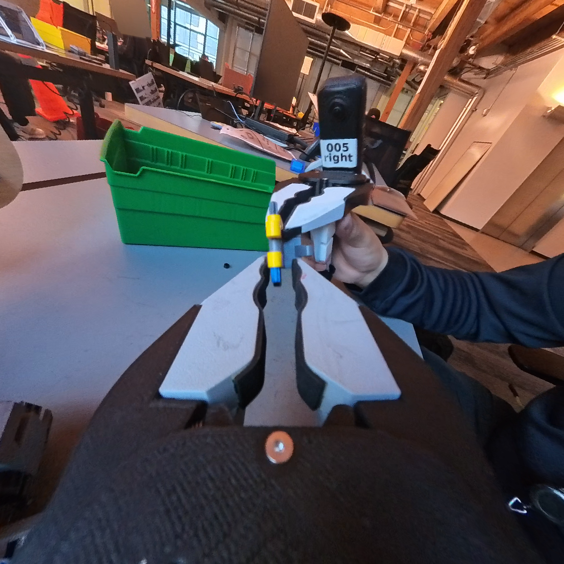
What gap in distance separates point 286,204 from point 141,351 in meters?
0.172

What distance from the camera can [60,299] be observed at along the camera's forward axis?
214 millimetres

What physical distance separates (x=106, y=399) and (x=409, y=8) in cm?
803.9

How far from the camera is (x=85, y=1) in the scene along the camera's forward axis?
4798mm

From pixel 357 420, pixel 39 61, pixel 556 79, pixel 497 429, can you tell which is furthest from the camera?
pixel 556 79

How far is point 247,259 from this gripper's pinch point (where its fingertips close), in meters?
0.217

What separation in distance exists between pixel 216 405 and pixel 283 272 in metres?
0.306

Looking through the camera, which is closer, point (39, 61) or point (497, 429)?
point (497, 429)

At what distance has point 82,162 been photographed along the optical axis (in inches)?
17.78

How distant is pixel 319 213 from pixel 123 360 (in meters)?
0.193

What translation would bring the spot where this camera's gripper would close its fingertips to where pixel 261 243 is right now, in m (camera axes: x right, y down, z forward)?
(-0.033, -0.047, 0.227)

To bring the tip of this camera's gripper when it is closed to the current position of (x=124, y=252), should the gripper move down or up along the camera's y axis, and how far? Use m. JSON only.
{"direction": "up", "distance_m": 0.022}

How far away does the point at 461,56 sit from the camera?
4.762 metres

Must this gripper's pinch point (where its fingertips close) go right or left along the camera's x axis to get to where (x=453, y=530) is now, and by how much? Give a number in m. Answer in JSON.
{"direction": "right", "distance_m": 0.029}

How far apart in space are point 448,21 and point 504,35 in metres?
1.108

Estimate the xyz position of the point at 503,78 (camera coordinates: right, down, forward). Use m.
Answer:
(4.515, -4.149, 4.827)

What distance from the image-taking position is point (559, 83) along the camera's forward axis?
150.34 inches

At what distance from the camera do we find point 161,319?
0.760 feet

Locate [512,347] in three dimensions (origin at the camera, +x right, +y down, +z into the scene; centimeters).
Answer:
(44.2, 12.7, 45.4)

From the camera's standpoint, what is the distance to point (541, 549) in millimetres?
226

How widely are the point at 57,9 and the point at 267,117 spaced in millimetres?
3156

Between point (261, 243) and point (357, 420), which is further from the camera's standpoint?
point (261, 243)

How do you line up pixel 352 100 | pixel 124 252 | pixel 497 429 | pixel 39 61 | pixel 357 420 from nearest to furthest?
pixel 357 420 → pixel 352 100 → pixel 124 252 → pixel 497 429 → pixel 39 61

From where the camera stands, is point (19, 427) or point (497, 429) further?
point (497, 429)

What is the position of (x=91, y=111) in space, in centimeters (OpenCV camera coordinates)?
(-147.2, -131.3, 182.6)

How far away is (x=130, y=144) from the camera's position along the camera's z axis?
38.8cm

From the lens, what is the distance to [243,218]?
333mm
